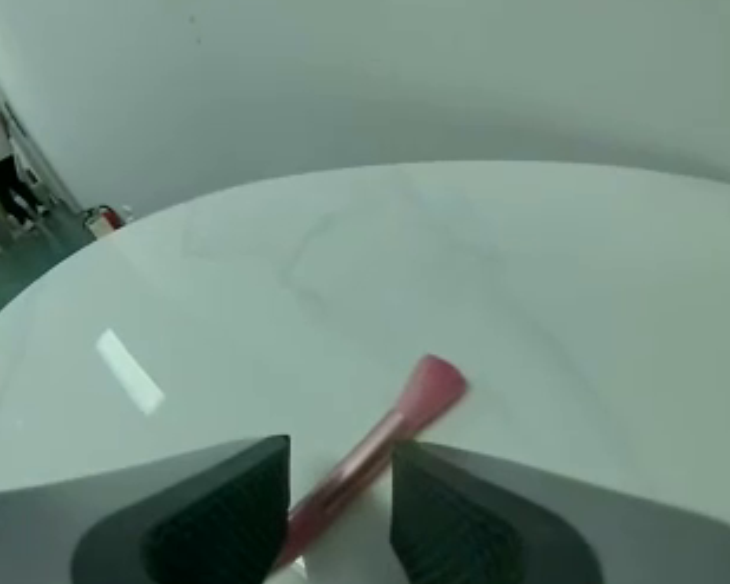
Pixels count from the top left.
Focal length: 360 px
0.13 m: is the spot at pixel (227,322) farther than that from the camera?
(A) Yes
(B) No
(A)
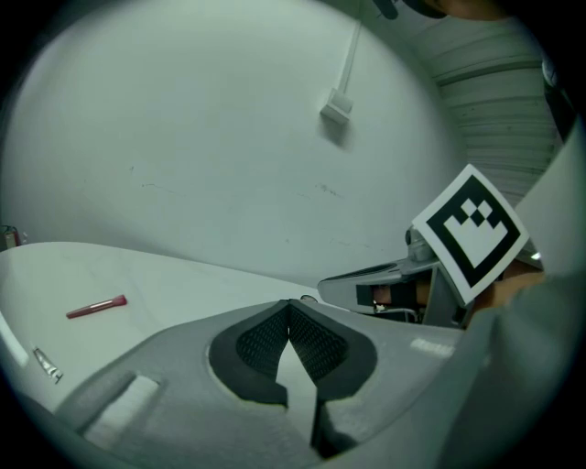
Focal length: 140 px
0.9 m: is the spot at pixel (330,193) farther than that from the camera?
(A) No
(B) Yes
(A)
